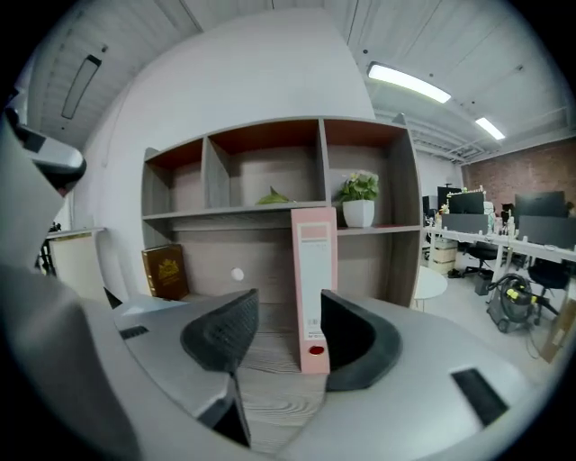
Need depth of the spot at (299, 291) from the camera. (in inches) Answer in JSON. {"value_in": 7.2}
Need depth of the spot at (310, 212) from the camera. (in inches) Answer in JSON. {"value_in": 6.8}
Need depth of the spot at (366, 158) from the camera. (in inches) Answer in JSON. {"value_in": 15.8}
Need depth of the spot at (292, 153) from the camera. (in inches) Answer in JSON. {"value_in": 16.5}
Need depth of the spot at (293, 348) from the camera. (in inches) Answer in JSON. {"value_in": 10.5}
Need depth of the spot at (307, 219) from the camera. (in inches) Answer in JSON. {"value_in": 6.9}
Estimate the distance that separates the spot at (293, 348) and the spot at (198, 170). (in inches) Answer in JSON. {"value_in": 25.8}
